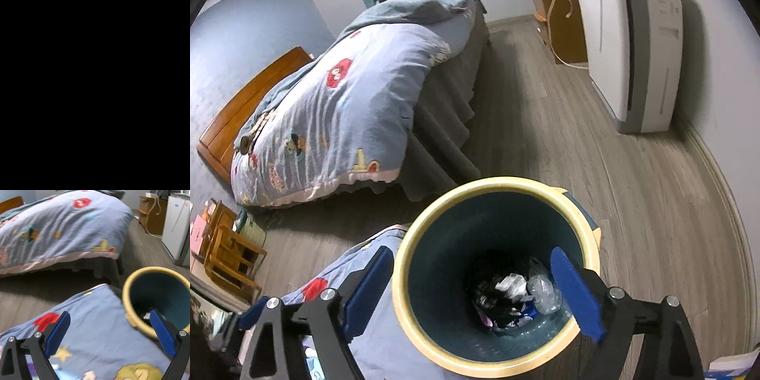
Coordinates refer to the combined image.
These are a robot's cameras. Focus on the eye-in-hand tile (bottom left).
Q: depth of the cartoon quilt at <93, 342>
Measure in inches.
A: 9.6
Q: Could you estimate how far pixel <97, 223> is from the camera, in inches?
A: 12.2
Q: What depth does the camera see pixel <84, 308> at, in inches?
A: 12.1
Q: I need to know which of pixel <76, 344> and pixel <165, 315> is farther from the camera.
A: pixel <165, 315>
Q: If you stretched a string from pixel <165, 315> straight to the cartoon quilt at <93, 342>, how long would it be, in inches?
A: 14.6
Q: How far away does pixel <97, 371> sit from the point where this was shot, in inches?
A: 7.6
